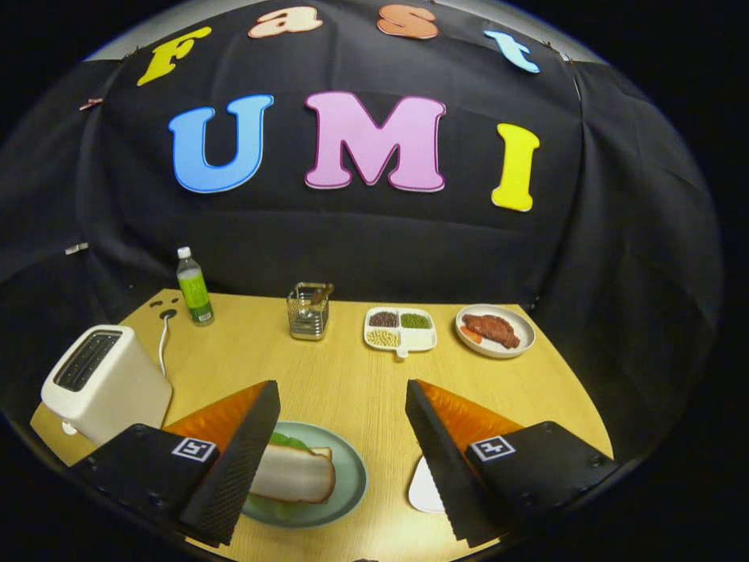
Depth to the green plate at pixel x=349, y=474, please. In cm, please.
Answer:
It's 25.3 centimeters away.
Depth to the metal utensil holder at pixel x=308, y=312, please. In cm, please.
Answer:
It's 52.7 centimeters away.
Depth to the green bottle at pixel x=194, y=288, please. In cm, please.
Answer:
It's 53.1 centimeters away.
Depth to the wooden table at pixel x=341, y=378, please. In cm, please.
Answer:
It's 44.5 centimeters away.
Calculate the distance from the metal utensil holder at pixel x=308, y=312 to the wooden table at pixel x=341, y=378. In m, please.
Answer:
The distance is about 0.168 meters.
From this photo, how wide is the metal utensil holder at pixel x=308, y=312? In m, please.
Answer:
0.085 meters wide.
